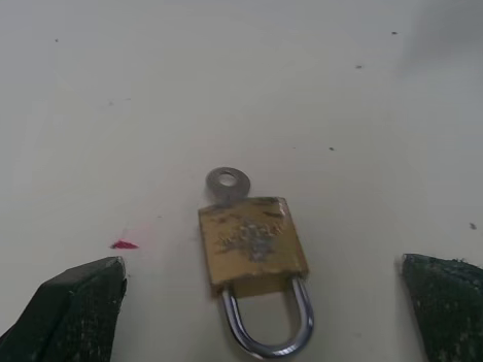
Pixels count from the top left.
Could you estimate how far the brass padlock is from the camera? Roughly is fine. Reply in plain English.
The brass padlock is at a depth of 4 inches.
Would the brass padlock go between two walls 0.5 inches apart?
No
